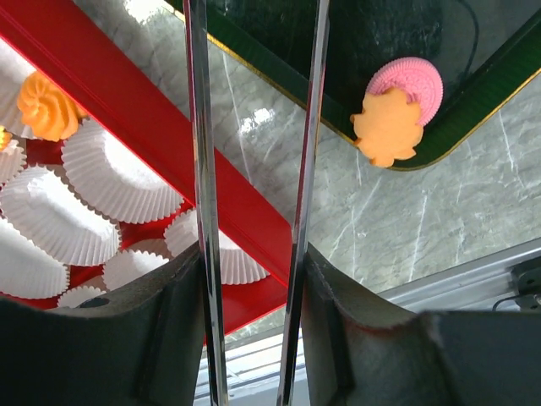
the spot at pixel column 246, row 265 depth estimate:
25.7 centimeters
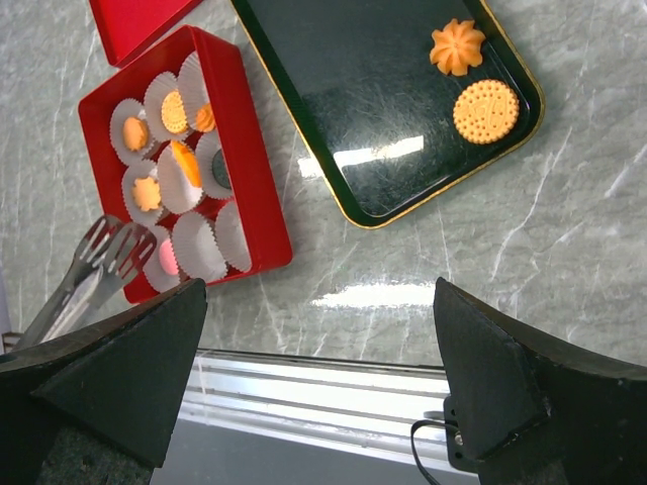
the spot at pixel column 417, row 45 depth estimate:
33.6 centimeters
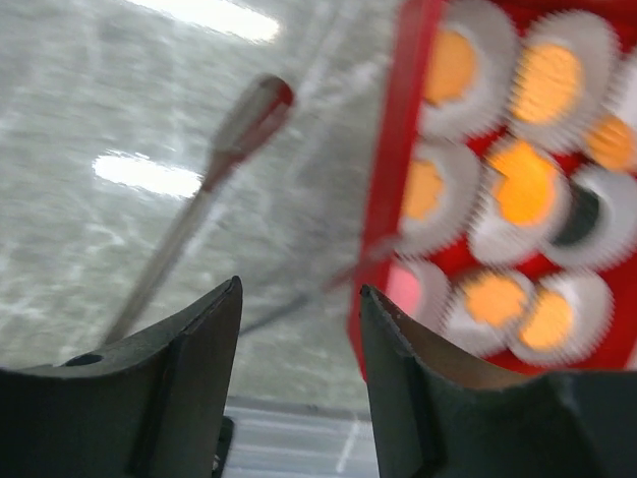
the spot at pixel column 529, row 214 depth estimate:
27.7 centimeters
